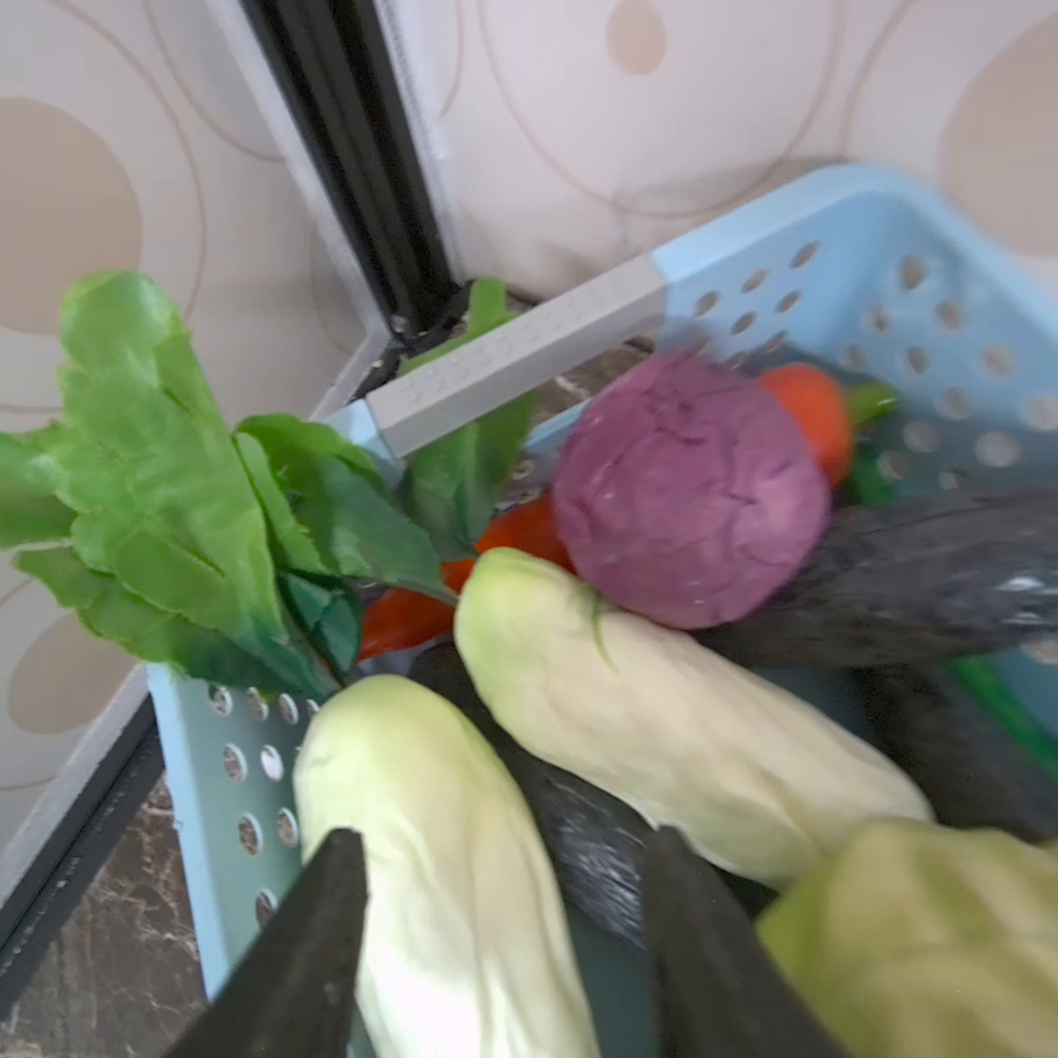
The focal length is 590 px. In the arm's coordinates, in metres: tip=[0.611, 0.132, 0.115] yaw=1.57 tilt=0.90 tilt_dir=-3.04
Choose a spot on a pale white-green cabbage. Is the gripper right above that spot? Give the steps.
Pale white-green cabbage: pixel (448, 860)
Where the gripper would land: (512, 862)
Offset right in the image ≈ -0.012 m
Offset up in the image ≈ 0.001 m
Image right, in the arm's axes = (cos(yaw), sin(yaw)) = (cos(1.57), sin(1.57)) = (0.001, 1.000)
Image up, in the arm's axes = (-sin(yaw), cos(yaw)) = (-1.000, 0.001)
Move = offset right · image right + offset up · image up = -0.012 · (0.001, 1.000) + 0.001 · (-1.000, 0.001) = (-0.001, -0.012) m
Target = tip + move = (0.611, 0.132) + (-0.001, -0.012) = (0.610, 0.120) m
Length of the move = √((-0.001)² + (-0.012)²) = 0.012 m
Lined up (within 0.02 m)? 0.012 < 0.02, so yes
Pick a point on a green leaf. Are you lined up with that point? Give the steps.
Green leaf: pixel (146, 477)
Where the gripper would land: (512, 862)
Offset right in the image ≈ -0.065 m
Offset up in the image ≈ 0.065 m
Image right, in the arm's axes = (cos(yaw), sin(yaw)) = (cos(1.57), sin(1.57)) = (0.001, 1.000)
Image up, in the arm's axes = (-sin(yaw), cos(yaw)) = (-1.000, 0.001)
Move = offset right · image right + offset up · image up = -0.065 · (0.001, 1.000) + 0.065 · (-1.000, 0.001) = (-0.065, -0.065) m
Target = tip + move = (0.611, 0.132) + (-0.065, -0.065) = (0.546, 0.067) m
Length of the move = √((-0.065)² + (-0.065)²) = 0.092 m
Lined up (within 0.02 m)? 0.092 ≥ 0.02, so no
